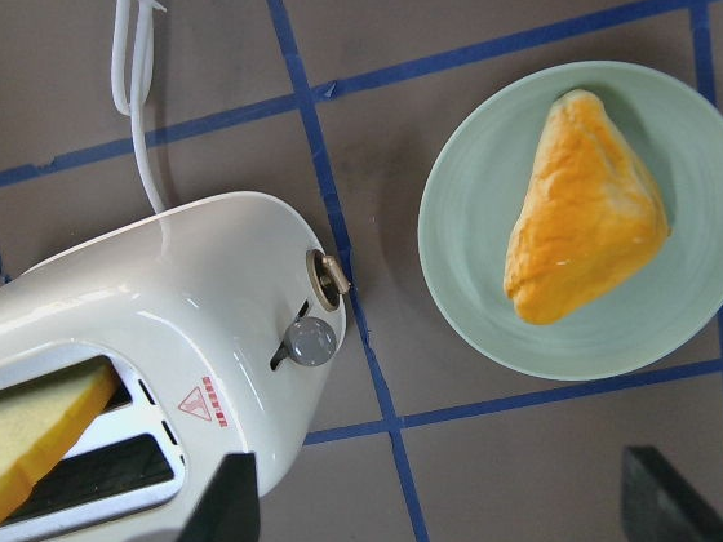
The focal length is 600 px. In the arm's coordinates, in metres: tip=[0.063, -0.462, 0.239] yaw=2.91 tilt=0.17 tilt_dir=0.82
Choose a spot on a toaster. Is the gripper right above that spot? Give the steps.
Toaster: at (198, 297)
Where the gripper would land: (441, 249)
Error right in the image ≈ -0.102 m
Error up in the image ≈ 0.015 m, after correcting for the viewing angle (in raw pixels, the point is below the landing spot)
Image right, in the arm's axes = (cos(yaw), sin(yaw)) = (cos(2.91), sin(2.91)) = (-0.973, 0.230)
Image up, in the arm's axes = (-sin(yaw), cos(yaw)) = (-0.230, -0.973)
Move = error right × image right + error up × image up = -0.102 × (-0.973, 0.230) + 0.015 × (-0.230, -0.973) = (0.096, -0.038) m
Target = tip + move = (0.063, -0.462) + (0.096, -0.038) = (0.159, -0.500) m
Length of the move = √(0.096² + (-0.038)²) = 0.103 m
Lined up (within 0.02 m)? 0.103 ≥ 0.02, so no
